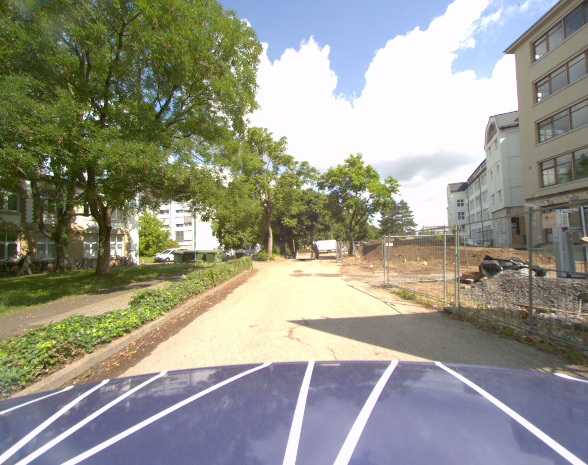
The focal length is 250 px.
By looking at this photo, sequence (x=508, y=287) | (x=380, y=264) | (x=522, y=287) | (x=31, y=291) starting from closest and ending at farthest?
(x=522, y=287) < (x=508, y=287) < (x=31, y=291) < (x=380, y=264)

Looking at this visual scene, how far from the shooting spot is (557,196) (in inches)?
785

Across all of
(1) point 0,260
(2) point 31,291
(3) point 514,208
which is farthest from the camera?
(3) point 514,208

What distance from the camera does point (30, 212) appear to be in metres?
20.5

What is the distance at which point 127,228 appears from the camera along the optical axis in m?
26.7

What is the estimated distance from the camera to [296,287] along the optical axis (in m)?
10.3

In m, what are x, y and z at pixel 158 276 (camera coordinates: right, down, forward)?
(-7.32, 2.39, 13.99)

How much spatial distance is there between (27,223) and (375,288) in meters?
25.7

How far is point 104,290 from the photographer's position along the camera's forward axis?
990 cm

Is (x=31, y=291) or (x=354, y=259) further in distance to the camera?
(x=354, y=259)

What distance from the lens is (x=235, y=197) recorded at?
39.2 ft

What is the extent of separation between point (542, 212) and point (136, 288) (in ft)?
103

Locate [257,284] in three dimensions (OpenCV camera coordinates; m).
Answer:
(-1.64, 2.40, 11.42)

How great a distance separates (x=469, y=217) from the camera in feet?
230

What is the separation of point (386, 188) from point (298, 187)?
367 inches

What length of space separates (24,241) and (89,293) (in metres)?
16.8

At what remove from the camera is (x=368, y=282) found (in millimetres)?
11610

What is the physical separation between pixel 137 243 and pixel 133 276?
46.1ft

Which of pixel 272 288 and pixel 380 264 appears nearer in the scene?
pixel 272 288

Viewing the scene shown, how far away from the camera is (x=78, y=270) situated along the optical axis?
19.0m

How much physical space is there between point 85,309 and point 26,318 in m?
1.04

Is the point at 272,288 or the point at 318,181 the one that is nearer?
the point at 272,288

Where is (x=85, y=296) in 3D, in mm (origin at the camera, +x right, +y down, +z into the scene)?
(-7053, 2207, 8938)
